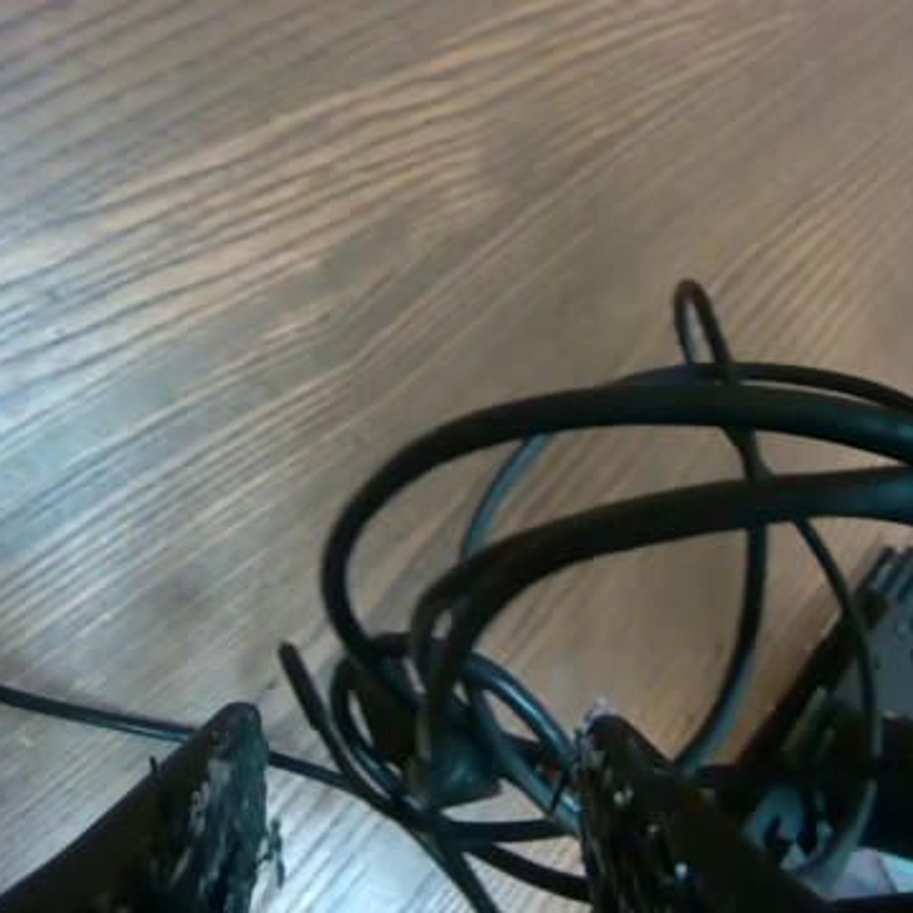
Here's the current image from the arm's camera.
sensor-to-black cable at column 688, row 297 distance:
43.0 cm
